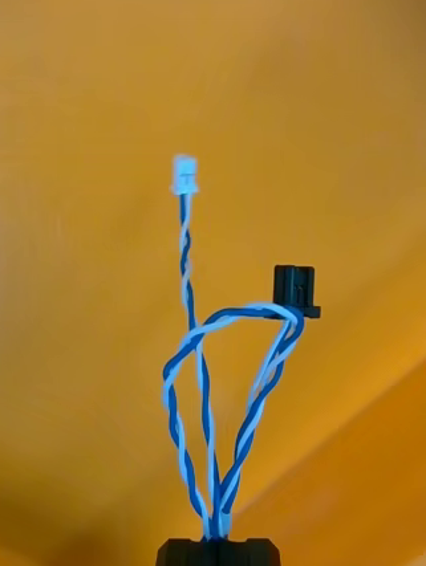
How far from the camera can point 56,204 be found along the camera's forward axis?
171mm

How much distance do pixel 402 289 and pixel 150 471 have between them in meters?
0.131

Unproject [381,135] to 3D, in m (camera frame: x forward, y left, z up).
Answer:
(0.176, -0.057, 0.049)

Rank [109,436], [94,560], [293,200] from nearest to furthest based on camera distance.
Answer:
[293,200]
[109,436]
[94,560]

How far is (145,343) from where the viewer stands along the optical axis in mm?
198

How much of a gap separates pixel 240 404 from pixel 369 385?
0.182ft

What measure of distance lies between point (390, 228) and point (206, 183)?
7.0 centimetres

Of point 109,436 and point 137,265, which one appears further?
point 109,436

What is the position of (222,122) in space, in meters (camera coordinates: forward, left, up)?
(0.167, -0.003, 0.051)

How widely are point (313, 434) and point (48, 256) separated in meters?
0.135

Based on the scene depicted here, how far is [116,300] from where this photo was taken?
0.619 feet

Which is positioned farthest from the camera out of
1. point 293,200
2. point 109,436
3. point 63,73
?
point 109,436

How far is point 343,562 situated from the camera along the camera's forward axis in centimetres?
19.0

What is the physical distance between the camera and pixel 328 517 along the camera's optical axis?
20.7 cm

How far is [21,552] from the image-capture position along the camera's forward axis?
0.237 metres

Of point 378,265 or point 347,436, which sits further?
point 347,436

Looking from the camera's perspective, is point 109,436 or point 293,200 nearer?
point 293,200

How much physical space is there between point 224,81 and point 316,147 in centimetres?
3.7

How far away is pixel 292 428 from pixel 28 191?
143mm

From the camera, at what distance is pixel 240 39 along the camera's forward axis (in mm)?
158

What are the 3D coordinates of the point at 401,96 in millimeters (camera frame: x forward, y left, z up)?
(171, -61, 61)

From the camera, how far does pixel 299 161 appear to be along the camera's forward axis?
0.176 metres

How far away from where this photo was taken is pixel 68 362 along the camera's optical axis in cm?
19.7
